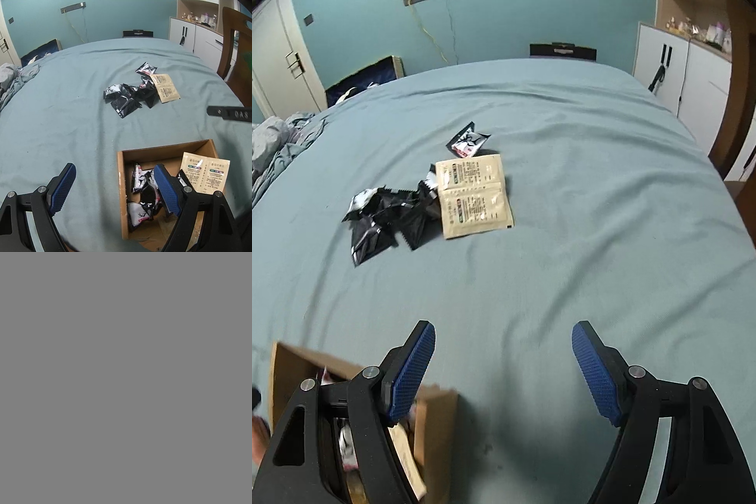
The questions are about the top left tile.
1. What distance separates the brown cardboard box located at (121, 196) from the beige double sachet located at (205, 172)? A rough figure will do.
Roughly 0.15 m.
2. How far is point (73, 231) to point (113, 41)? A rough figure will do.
Roughly 0.99 m.
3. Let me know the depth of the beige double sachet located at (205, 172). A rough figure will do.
Roughly 0.16 m.
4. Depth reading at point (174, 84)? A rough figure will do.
Roughly 0.38 m.
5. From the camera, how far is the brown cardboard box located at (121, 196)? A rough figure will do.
Roughly 0.13 m.
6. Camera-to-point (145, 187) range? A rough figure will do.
Roughly 0.17 m.
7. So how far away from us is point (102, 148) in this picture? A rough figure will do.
Roughly 0.25 m.
